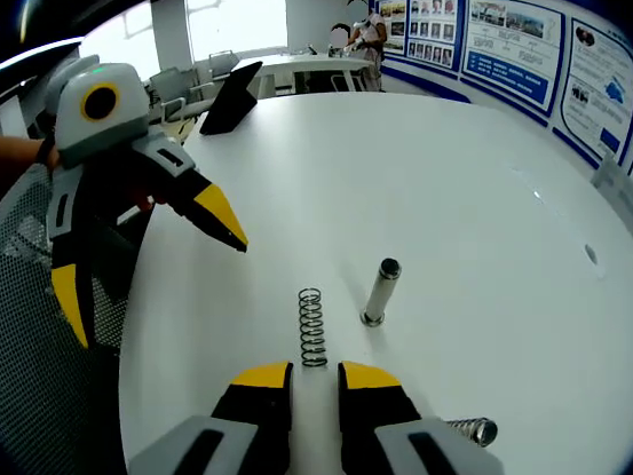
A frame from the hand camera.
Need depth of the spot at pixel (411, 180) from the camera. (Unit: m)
Somewhere near 0.27 m.
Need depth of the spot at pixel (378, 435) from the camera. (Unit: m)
Somewhere near 0.05 m.
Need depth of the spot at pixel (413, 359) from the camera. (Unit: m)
Somewhere near 0.13 m.
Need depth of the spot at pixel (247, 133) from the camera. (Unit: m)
Somewhere near 0.39 m.
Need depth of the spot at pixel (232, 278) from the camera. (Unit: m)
Somewhere near 0.18 m.
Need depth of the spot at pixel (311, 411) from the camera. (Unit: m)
Somewhere near 0.11 m.
